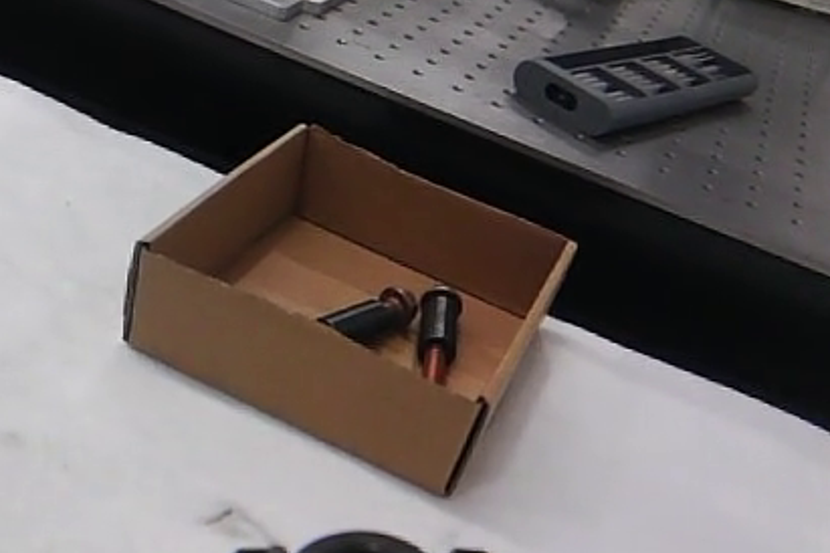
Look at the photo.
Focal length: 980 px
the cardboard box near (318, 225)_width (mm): 152
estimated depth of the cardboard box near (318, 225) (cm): 52.4
